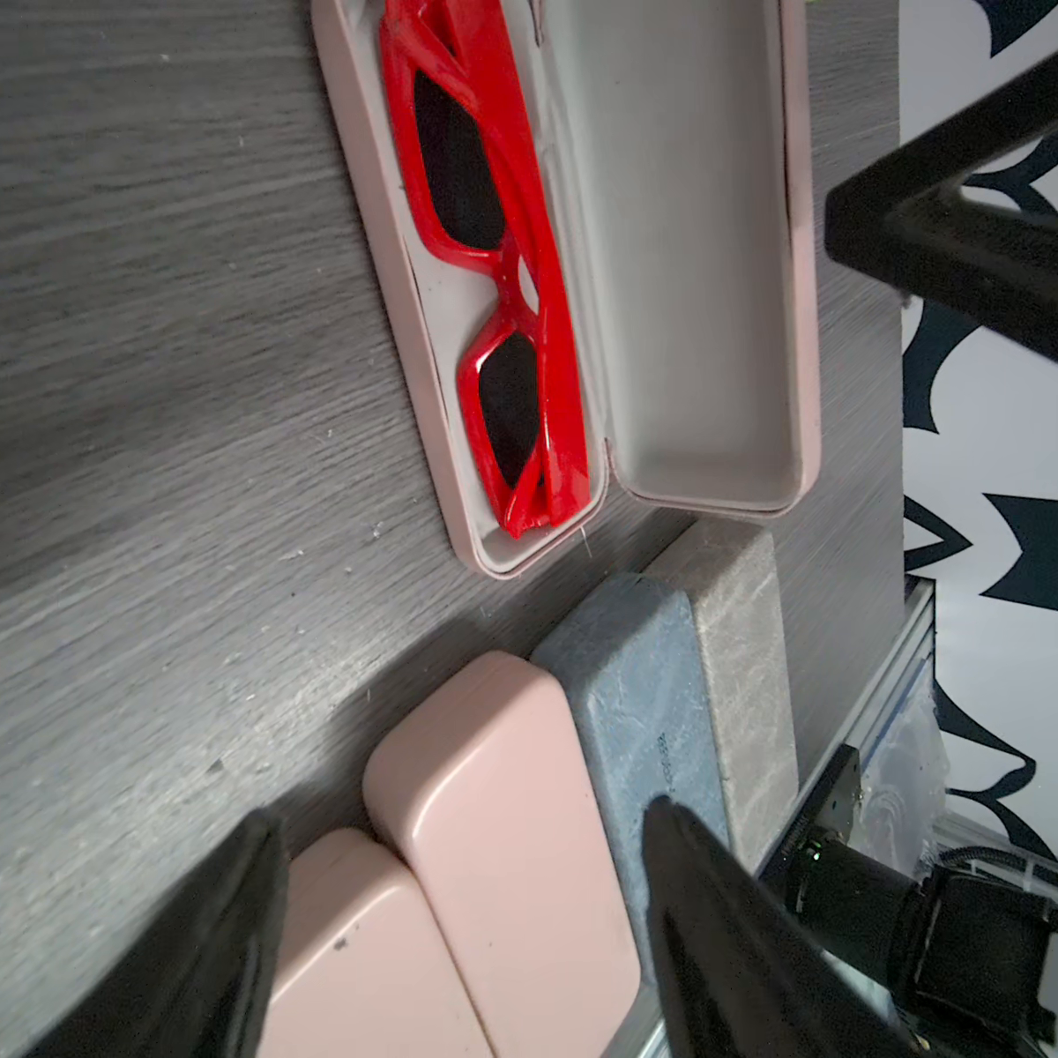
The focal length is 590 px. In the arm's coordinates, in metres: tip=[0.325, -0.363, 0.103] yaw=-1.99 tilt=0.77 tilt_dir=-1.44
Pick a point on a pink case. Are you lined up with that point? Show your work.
Pink case: pixel (480, 795)
Going straight down, the gripper lands at: (261, 688)
Gap right in the picture ≈ 0.051 m
Gap up in the picture ≈ -0.034 m
Picture right, in the arm's axes = (cos(yaw), sin(yaw)) = (cos(-1.99), sin(-1.99)) = (-0.407, -0.913)
Picture up, in the arm's axes = (-sin(yaw), cos(yaw)) = (0.913, -0.407)
Move = gap right × picture right + gap up × picture up = 0.051 × (-0.407, -0.913) + (-0.034) × (0.913, -0.407) = (-0.052, -0.033) m
Goal = tip + move = (0.325, -0.363) + (-0.052, -0.033) = (0.273, -0.396) m
Distance to move = √((-0.052)² + (-0.033)²) = 0.062 m
Lined up (within 0.02 m)? 0.062 ≥ 0.02, so no
